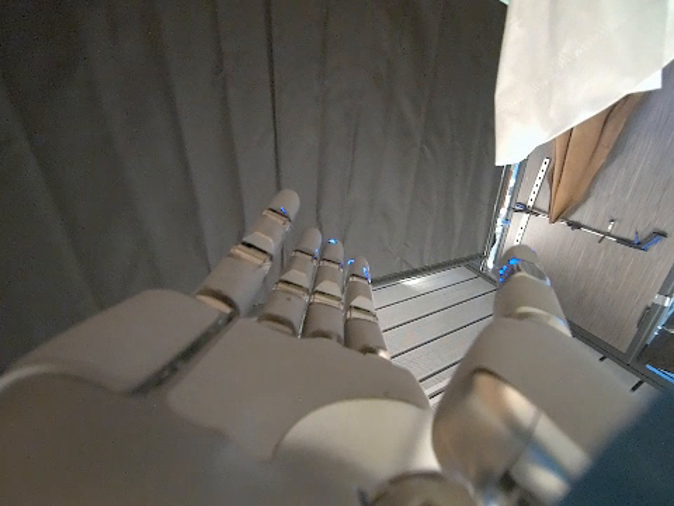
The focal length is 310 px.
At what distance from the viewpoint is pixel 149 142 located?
599 mm

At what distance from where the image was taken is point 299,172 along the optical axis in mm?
730

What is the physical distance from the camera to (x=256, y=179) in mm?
696

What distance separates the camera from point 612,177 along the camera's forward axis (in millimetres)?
1686

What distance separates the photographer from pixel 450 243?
1021 mm

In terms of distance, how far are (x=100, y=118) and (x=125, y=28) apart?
0.13 metres

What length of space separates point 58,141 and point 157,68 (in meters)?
0.18

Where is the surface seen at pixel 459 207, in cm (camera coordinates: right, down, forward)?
(40.0, -13.5, 97.7)

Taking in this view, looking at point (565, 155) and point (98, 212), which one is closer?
point (98, 212)

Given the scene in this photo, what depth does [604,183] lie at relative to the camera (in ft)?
5.68

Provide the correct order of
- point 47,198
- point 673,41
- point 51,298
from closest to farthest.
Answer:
point 673,41 → point 47,198 → point 51,298

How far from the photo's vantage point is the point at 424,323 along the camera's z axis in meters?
1.88

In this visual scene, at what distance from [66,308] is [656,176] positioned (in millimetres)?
2437

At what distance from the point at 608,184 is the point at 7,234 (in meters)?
2.46

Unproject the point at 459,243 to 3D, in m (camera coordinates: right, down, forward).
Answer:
(0.428, -0.028, 1.040)

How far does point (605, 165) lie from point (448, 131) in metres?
1.57

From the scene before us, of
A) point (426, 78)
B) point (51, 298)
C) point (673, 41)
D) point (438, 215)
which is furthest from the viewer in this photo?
point (438, 215)

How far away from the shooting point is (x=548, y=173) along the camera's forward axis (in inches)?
77.92

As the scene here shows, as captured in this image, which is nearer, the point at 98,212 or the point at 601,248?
the point at 98,212

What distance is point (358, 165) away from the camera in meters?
0.78

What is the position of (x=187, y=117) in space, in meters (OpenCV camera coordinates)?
(-0.261, -0.222, 0.608)

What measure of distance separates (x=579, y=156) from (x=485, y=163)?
4.215ft
